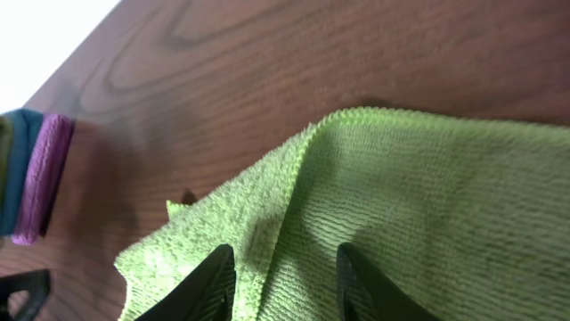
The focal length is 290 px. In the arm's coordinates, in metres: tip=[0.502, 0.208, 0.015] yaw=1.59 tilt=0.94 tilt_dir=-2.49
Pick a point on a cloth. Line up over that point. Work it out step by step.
Cloth: pixel (52, 143)
Going straight down, the gripper lands at: (297, 264)
Offset right in the image ≈ -0.320 m
Offset up in the image ≈ 0.107 m
Image right, in the arm's axes = (cos(yaw), sin(yaw)) = (cos(1.59), sin(1.59)) = (-0.019, 1.000)
Image up, in the arm's axes = (-sin(yaw), cos(yaw)) = (-1.000, -0.019)
Move = offset right × image right + offset up × image up = -0.320 × (-0.019, 1.000) + 0.107 × (-1.000, -0.019) = (-0.101, -0.322) m
Target = tip + move = (0.502, 0.208) + (-0.101, -0.322) = (0.401, -0.114) m
Distance to move = √((-0.101)² + (-0.322)²) = 0.337 m
Lined up before moving (within 0.02 m)? 0.337 ≥ 0.02, so no
